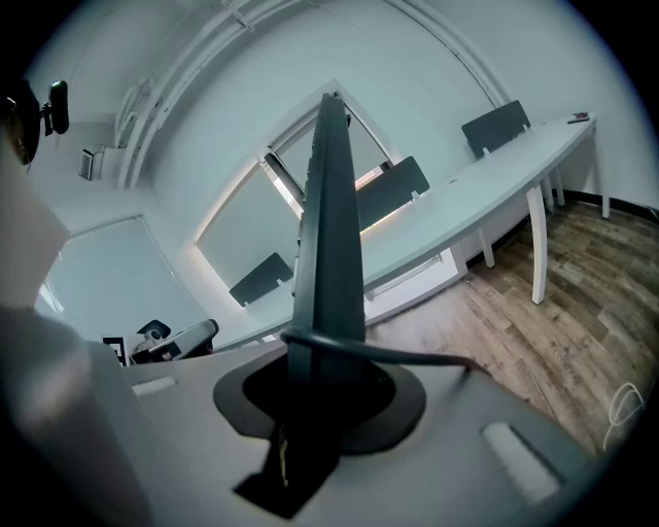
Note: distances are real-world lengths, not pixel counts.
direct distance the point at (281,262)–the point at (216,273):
0.546 m
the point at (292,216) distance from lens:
0.919 m
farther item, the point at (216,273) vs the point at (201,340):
the point at (216,273)
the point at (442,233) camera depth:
0.352 m
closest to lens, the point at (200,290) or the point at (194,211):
the point at (194,211)
